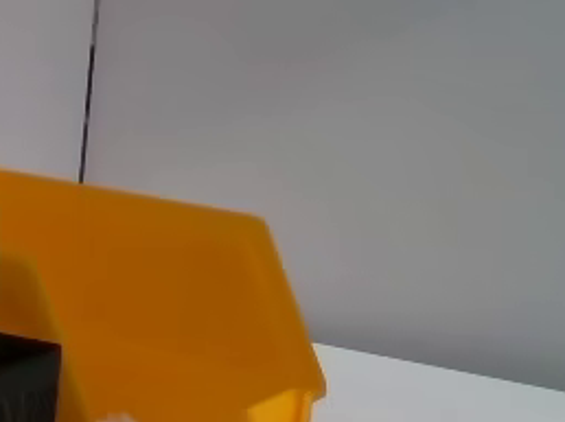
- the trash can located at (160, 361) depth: 53 cm
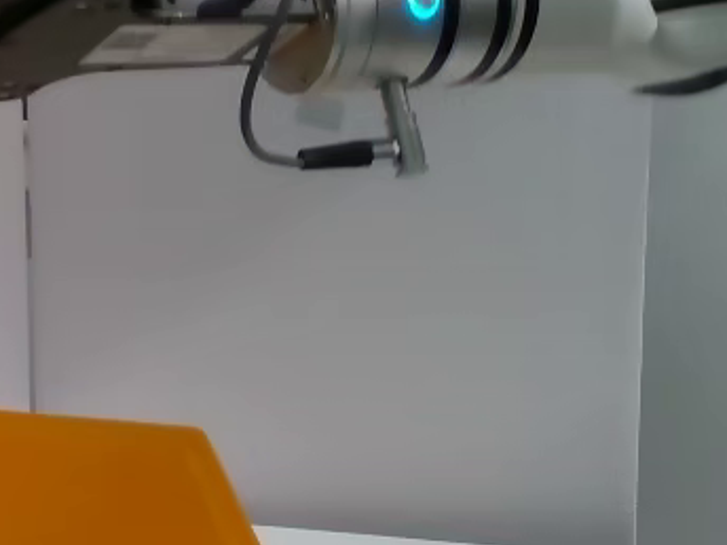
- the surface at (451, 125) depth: 79 cm
